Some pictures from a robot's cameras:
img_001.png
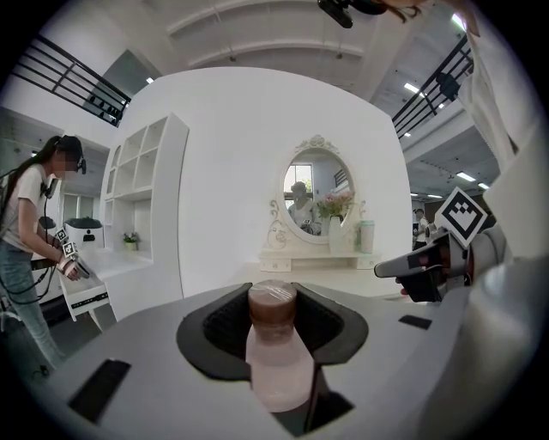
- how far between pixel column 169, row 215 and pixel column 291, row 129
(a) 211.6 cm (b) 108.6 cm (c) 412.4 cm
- (b) 108.6 cm
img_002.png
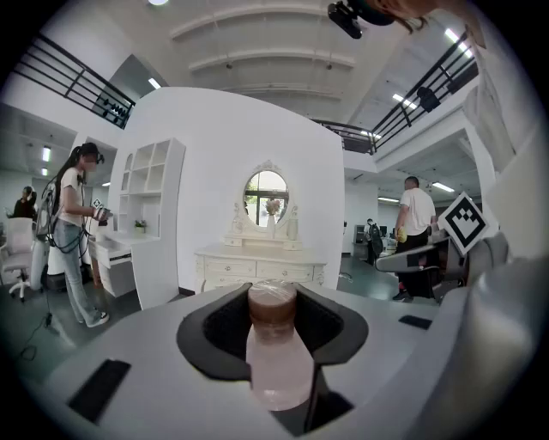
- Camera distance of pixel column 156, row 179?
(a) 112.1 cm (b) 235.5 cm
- (a) 112.1 cm
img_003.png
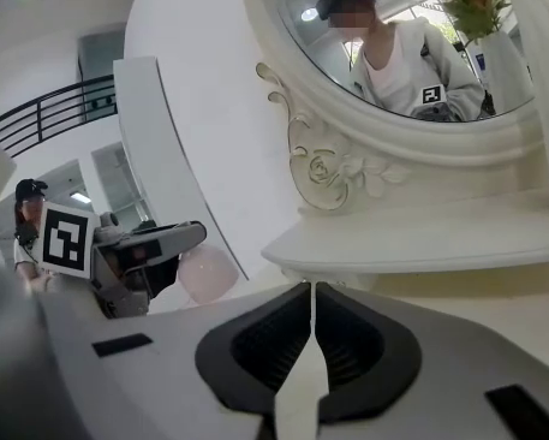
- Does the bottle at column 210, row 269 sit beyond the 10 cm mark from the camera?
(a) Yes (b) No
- (a) Yes
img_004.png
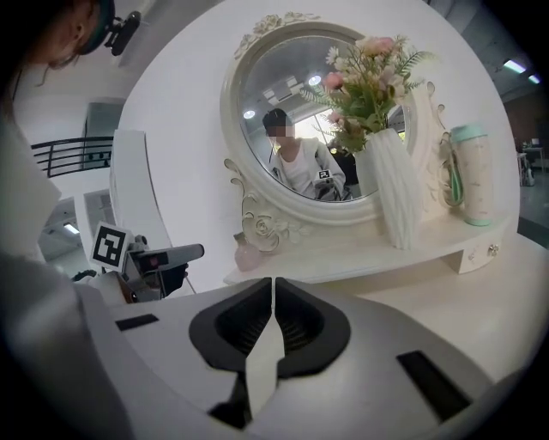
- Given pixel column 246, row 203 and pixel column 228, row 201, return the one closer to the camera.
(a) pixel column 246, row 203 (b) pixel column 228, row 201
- (a) pixel column 246, row 203
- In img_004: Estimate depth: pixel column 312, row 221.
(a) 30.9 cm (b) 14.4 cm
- (a) 30.9 cm
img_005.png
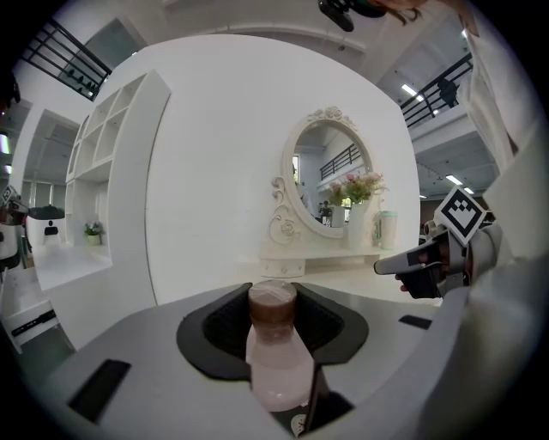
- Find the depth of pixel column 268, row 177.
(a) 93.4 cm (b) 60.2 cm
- (b) 60.2 cm
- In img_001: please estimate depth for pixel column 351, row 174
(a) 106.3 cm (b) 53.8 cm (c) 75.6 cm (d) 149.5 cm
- (c) 75.6 cm
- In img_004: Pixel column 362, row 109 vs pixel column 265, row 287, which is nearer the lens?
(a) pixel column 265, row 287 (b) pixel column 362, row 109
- (a) pixel column 265, row 287
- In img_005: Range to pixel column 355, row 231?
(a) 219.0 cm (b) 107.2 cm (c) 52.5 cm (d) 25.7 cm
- (c) 52.5 cm
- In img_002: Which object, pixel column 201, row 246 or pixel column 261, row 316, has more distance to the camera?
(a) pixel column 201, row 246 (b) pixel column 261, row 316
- (a) pixel column 201, row 246
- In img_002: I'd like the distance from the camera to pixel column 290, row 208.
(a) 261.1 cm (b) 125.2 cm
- (b) 125.2 cm
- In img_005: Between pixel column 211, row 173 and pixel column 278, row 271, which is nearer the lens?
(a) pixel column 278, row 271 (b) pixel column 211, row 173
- (a) pixel column 278, row 271
